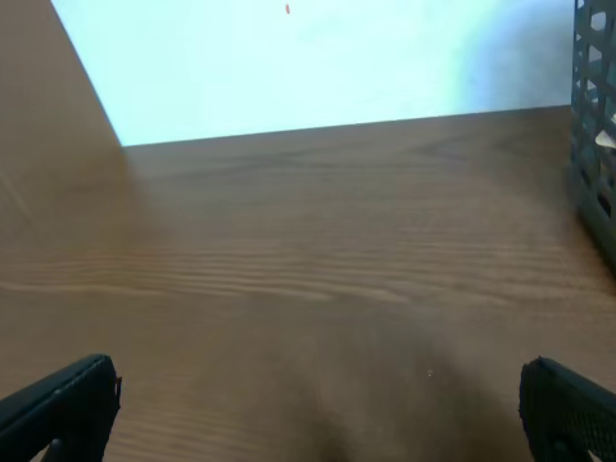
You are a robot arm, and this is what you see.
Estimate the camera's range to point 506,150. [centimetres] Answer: 47.7 cm or so.
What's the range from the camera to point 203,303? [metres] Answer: 0.372 m, roughly.
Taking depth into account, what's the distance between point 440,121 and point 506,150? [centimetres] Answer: The distance is about 12.3 cm.
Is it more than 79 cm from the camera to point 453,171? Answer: no
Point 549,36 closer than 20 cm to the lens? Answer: no
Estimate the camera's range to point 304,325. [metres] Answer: That's 0.328 m.
